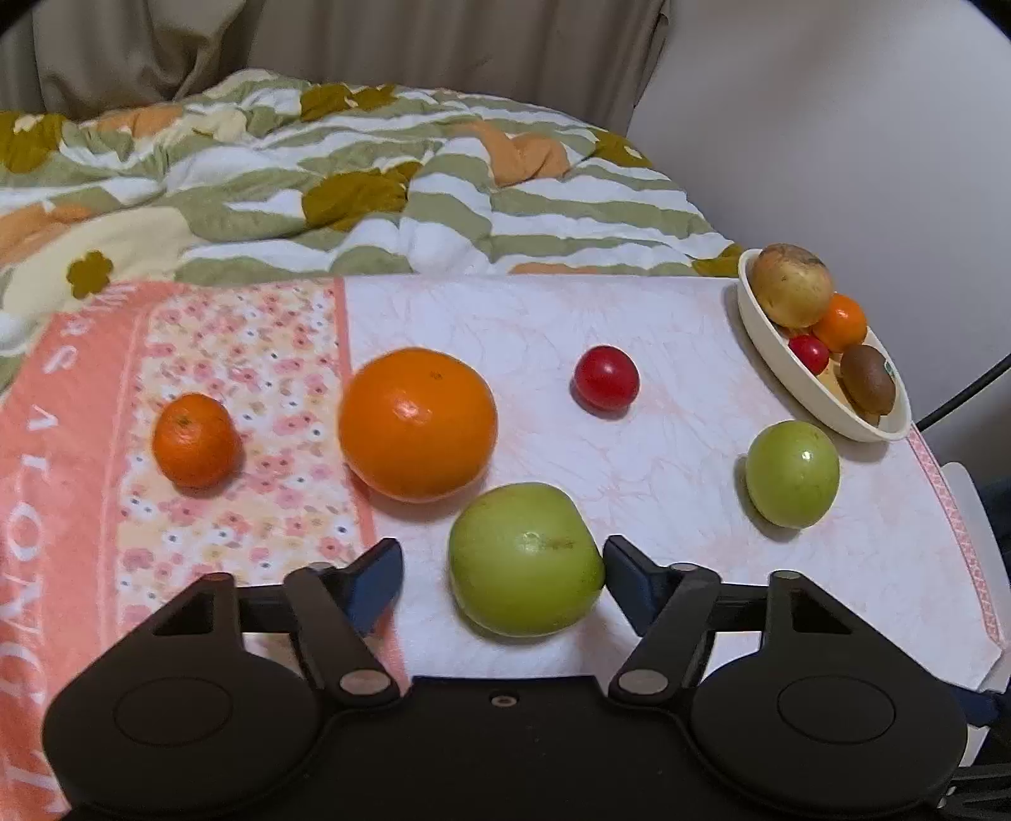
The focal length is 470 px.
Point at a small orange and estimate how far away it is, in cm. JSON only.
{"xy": [416, 417], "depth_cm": 15.2}
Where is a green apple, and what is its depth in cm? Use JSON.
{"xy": [524, 559], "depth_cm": 12.9}
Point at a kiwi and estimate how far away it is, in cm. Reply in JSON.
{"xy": [869, 383], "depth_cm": 28.8}
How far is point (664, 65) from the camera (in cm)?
94.6
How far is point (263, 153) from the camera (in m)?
0.560
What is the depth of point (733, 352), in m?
0.299
